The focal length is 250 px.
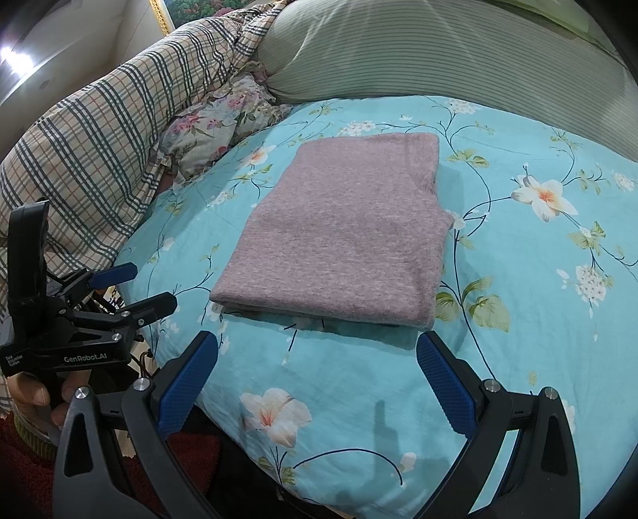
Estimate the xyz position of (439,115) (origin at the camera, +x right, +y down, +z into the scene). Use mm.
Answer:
(247, -302, 392)

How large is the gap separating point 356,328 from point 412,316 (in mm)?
55

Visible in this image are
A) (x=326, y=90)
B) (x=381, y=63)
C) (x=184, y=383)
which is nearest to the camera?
(x=184, y=383)

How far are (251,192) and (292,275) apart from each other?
255mm

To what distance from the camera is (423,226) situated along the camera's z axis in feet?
0.642

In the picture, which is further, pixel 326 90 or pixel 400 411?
pixel 326 90

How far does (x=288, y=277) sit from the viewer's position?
22.3 cm

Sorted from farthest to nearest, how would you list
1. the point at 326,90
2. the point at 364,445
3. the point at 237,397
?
the point at 326,90 > the point at 237,397 > the point at 364,445

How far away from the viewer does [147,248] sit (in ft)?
1.348

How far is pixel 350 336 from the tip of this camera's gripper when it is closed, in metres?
0.084

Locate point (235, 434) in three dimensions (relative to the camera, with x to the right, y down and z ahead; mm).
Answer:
(-76, 155, 179)

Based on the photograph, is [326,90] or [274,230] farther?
[326,90]

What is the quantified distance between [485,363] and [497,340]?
2.4 centimetres

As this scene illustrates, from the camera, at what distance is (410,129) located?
15.42 inches

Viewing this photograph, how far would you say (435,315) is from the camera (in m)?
0.201

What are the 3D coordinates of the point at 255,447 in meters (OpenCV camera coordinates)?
(-0.054, 0.160, 0.169)

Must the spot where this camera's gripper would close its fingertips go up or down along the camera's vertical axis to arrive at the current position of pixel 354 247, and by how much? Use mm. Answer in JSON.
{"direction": "up", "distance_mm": 51}

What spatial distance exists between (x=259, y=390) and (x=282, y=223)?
0.169 metres

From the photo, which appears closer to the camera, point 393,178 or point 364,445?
point 364,445

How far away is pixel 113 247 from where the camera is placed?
1.425 ft

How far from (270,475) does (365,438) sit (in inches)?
3.76

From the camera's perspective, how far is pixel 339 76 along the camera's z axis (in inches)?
19.76

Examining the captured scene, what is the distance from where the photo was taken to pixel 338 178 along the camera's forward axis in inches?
10.84

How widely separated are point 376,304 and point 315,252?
0.077 meters

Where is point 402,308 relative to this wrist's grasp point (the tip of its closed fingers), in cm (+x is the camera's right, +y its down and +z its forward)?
(6.2, -0.4, 4.6)

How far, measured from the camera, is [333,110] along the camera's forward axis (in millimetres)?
529

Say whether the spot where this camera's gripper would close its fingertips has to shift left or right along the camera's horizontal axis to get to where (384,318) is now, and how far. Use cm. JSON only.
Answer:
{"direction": "right", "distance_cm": 5.0}
